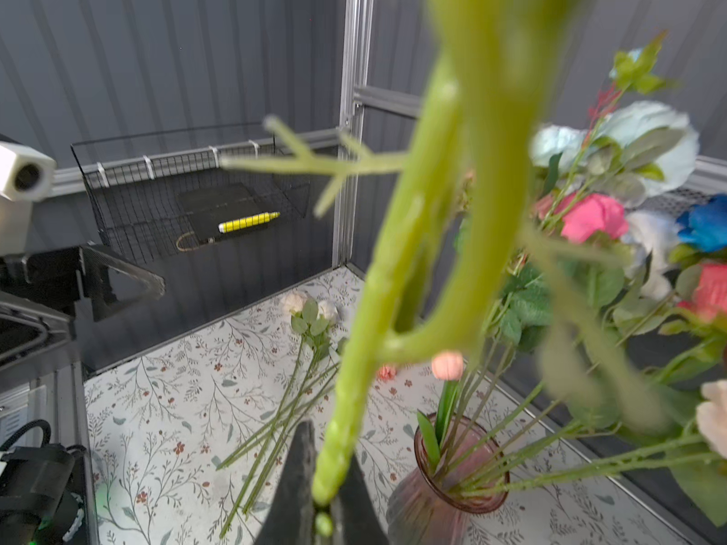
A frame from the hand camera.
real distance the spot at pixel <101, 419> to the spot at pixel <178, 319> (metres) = 0.25
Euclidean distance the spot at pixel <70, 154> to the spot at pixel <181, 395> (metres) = 0.45
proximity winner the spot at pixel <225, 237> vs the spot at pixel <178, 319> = spot at pixel <225, 237>
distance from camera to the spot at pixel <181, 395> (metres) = 0.58
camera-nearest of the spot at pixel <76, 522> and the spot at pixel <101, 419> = spot at pixel <76, 522>
